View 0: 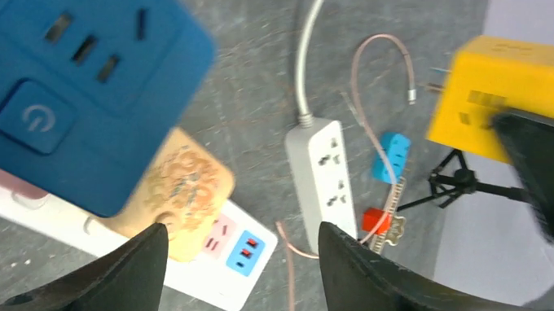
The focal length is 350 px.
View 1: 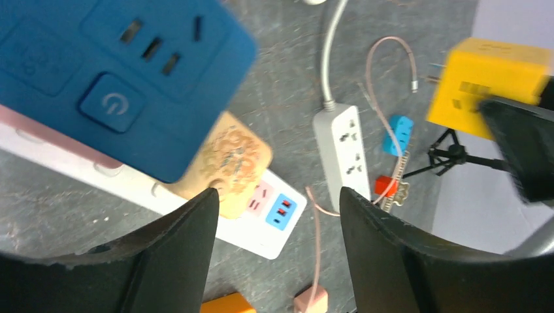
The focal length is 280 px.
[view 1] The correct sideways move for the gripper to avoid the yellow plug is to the left.
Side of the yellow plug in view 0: right.
